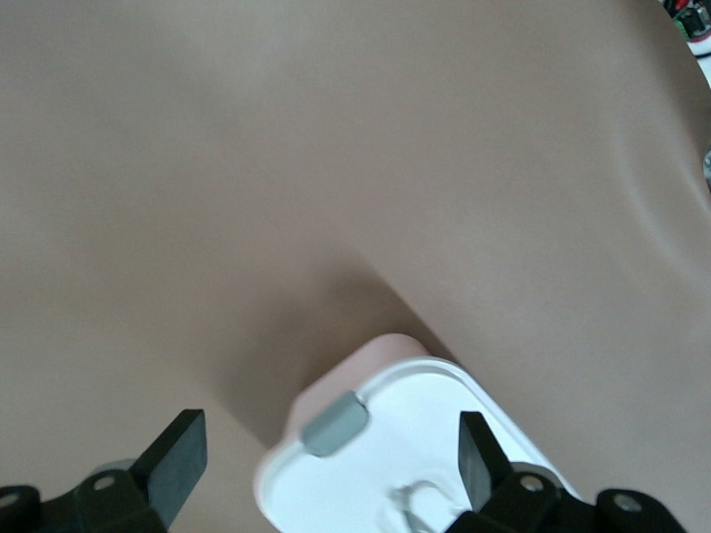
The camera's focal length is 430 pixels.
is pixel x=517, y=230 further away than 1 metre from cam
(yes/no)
no
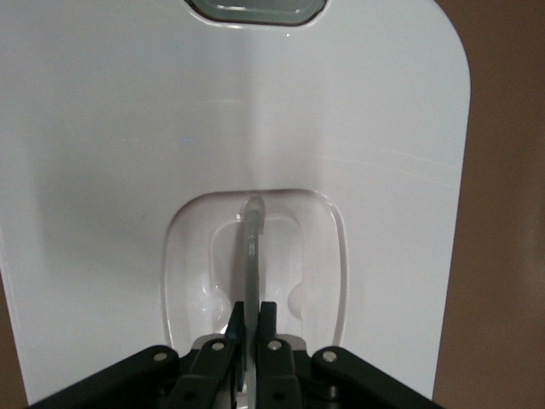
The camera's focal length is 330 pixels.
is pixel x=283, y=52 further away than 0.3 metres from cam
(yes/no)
no
